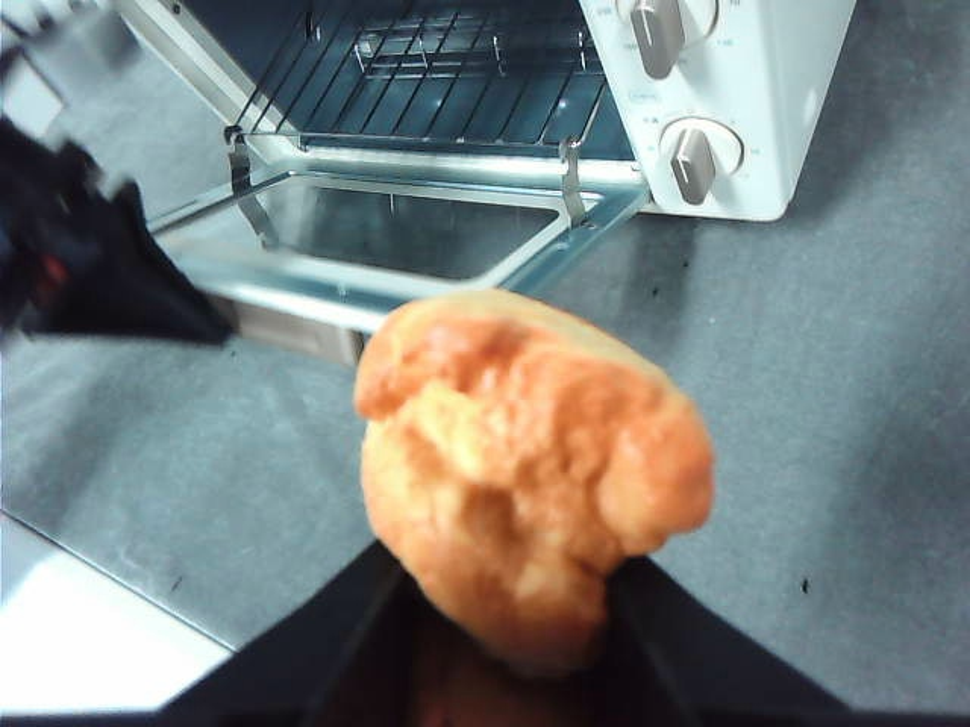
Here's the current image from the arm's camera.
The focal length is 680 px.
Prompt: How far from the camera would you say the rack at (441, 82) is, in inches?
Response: Looks like 19.5in.

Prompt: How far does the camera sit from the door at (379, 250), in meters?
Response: Looks like 0.476m.

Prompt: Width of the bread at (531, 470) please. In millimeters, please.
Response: 46mm

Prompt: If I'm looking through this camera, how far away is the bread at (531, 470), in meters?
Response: Its depth is about 0.086m.

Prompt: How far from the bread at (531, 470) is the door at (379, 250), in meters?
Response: Looks like 0.410m.

